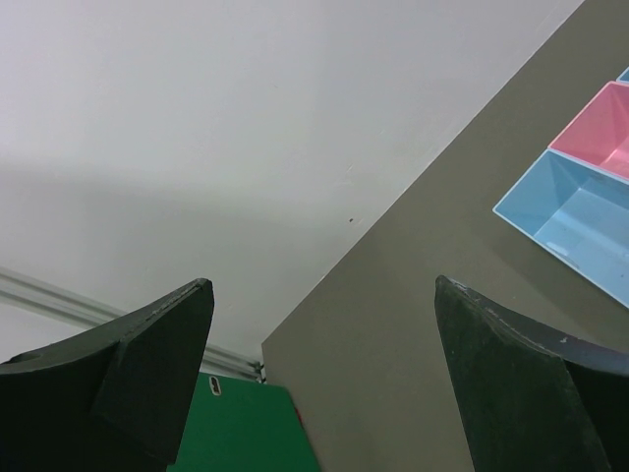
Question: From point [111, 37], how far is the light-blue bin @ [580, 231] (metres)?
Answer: 0.519 m

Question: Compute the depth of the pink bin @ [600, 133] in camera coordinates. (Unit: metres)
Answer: 0.360 m

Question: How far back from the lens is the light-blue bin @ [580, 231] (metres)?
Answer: 0.364 m

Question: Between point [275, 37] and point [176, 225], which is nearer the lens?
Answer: point [275, 37]

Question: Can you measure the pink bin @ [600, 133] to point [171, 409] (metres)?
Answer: 0.425 m

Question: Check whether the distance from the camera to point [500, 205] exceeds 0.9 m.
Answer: no

